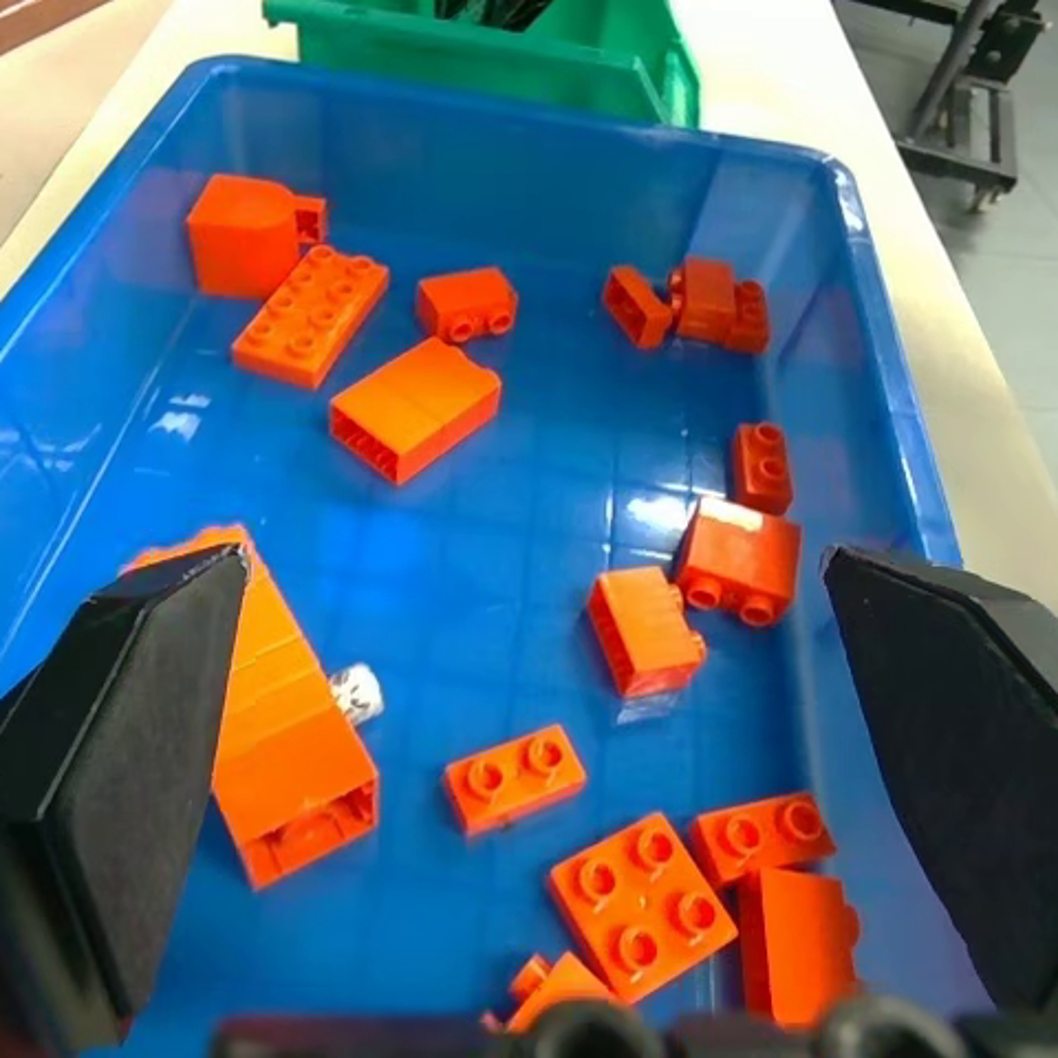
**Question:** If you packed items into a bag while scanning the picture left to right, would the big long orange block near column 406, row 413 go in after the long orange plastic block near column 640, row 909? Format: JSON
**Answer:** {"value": "no"}

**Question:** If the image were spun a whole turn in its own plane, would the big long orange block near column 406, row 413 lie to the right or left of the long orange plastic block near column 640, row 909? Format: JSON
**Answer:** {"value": "left"}

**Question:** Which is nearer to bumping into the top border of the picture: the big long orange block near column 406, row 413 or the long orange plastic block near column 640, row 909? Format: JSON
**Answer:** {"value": "the big long orange block"}

